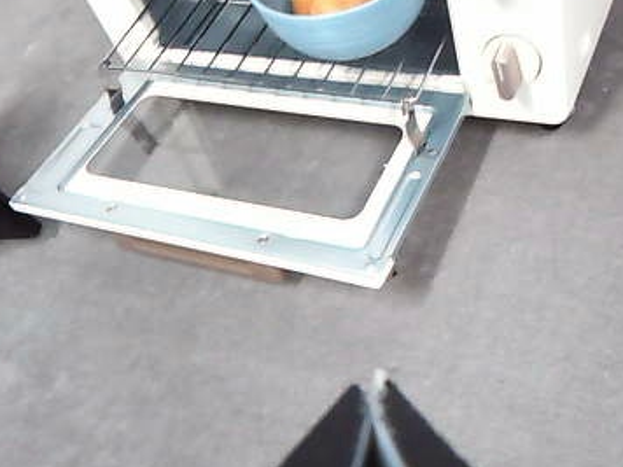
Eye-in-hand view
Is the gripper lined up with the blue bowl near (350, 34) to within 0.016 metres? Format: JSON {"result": false}
